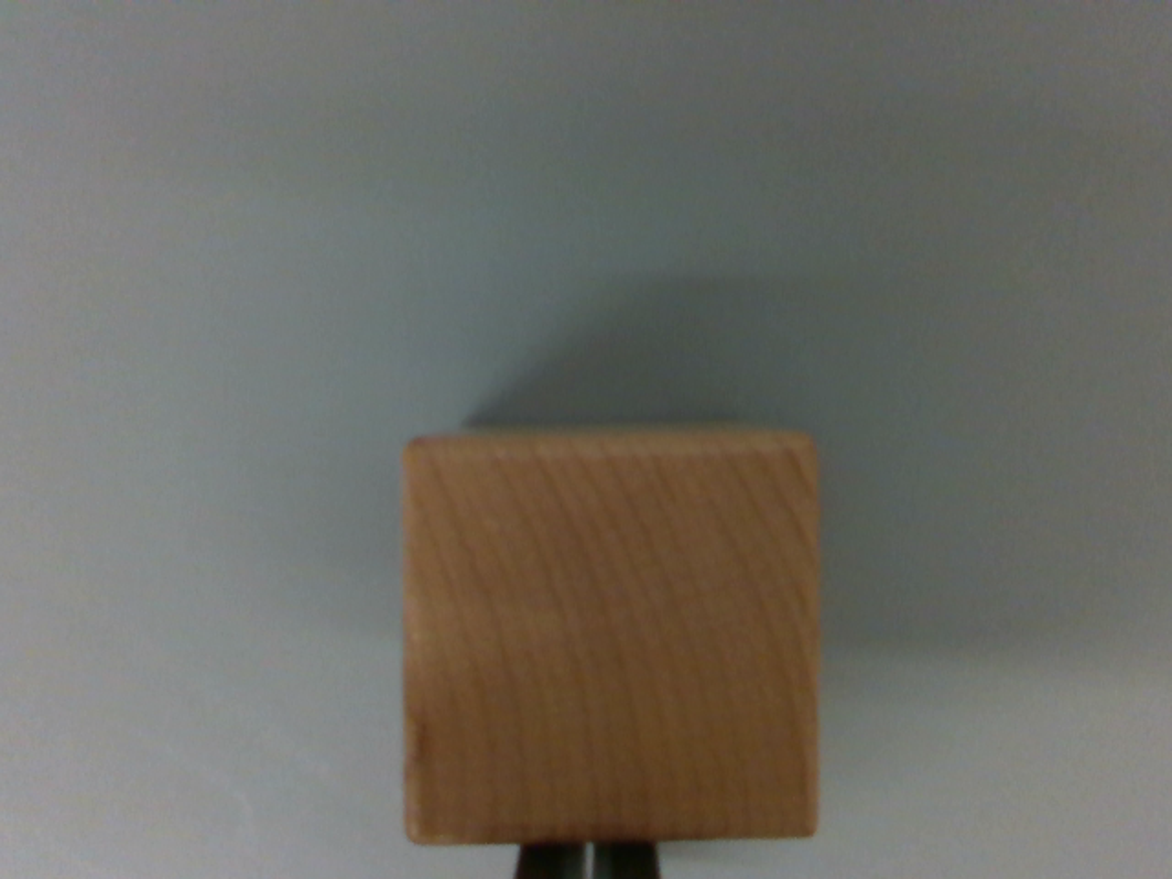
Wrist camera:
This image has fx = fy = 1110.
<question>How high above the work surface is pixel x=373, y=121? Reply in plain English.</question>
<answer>It's 0.0 cm up.</answer>
